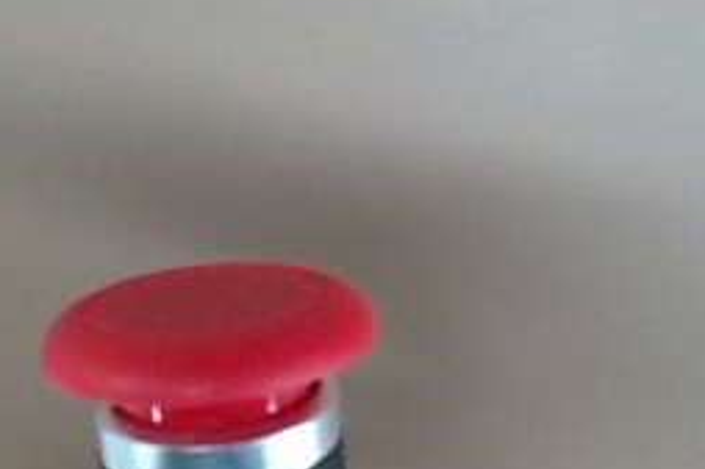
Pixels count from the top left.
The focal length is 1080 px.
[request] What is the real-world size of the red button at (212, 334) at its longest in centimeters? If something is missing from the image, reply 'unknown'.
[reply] 4.0 centimetres
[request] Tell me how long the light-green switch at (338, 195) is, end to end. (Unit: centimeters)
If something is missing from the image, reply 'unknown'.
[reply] unknown
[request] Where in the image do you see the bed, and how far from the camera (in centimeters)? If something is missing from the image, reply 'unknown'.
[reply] unknown
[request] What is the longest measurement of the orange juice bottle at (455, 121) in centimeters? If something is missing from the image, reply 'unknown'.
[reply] unknown
